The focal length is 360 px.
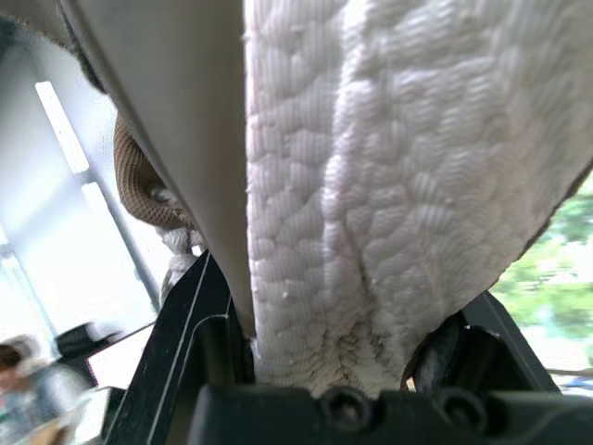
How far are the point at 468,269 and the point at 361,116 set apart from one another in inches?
1.24

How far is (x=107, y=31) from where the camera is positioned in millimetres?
57

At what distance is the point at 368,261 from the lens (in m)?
0.061

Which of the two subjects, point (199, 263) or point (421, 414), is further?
point (199, 263)

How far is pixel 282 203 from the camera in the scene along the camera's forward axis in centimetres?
6.4

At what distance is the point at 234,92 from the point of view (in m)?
0.061

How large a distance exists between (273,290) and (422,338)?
31 millimetres

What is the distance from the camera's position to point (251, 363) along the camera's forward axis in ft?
0.227

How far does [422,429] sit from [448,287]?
0.074 ft

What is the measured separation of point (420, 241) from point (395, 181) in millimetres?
12

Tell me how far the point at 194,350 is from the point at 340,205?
0.035 m

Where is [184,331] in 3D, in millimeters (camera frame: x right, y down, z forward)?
(-19, 19, 64)

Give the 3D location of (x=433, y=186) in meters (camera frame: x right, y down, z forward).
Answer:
(0.024, -0.006, 0.062)

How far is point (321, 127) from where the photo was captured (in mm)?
60

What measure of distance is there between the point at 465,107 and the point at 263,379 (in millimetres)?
60

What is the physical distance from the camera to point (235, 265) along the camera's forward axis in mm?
62

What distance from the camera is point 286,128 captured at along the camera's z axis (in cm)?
6.1

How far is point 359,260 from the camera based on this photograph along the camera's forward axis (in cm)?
6.1

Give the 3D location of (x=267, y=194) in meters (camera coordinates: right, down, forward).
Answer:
(-0.005, -0.005, 0.064)
